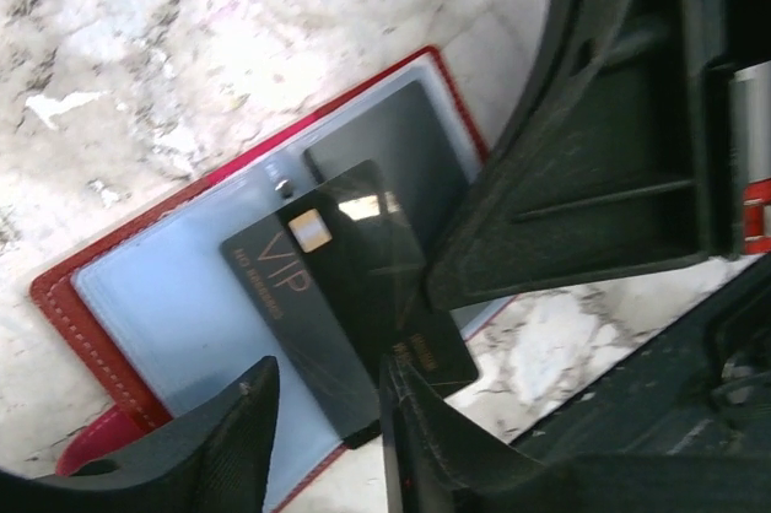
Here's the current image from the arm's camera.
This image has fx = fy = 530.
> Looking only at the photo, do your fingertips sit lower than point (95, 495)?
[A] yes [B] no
B
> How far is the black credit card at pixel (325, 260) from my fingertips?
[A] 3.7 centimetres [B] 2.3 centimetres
A
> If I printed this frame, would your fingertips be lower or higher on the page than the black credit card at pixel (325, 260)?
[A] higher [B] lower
B
